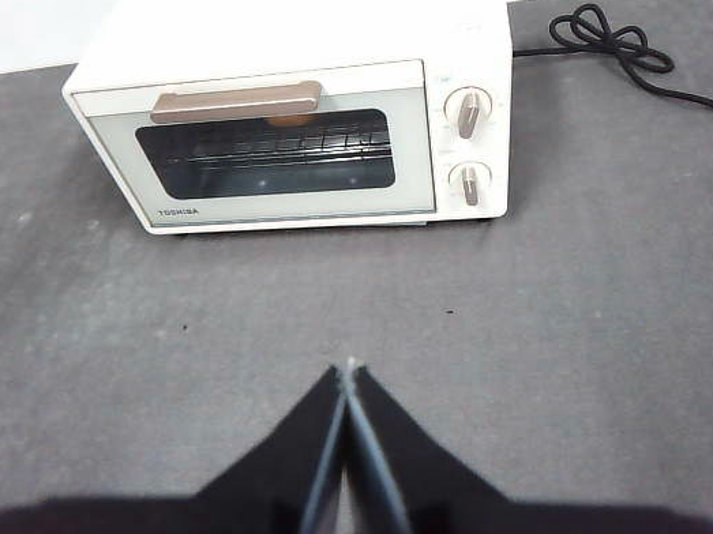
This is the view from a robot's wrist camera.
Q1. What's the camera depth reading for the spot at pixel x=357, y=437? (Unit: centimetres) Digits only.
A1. 10.7

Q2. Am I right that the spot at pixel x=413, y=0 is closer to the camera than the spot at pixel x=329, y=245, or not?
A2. Yes

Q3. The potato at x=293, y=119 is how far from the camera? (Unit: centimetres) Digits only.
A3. 51.6

